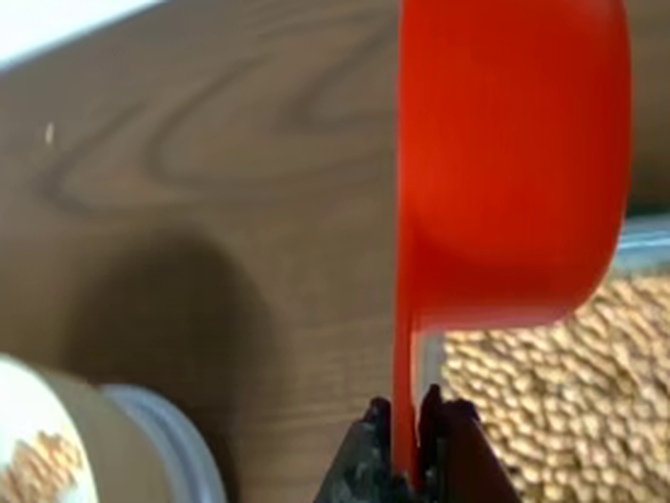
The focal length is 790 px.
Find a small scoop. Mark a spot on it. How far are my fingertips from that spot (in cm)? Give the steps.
Where the fingertips would meet: pixel (389, 485), depth: about 9.5 cm
Small scoop: pixel (513, 44), depth: about 9.2 cm
Ahead = object depth - fingertip depth = 9.2 - 9.5 = -0.3 cm
Right of the fingertips: about 1.5 cm
Down from the fingertips: about -5.2 cm
Total distance = sqrt(ahead^2 + right^2 + down^2) = sqrt((-0.3)^2 + 1.5^2 + (-5.2)^2) = 5.4 cm
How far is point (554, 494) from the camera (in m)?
0.287
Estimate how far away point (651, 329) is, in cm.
28.8
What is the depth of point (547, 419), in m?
0.296
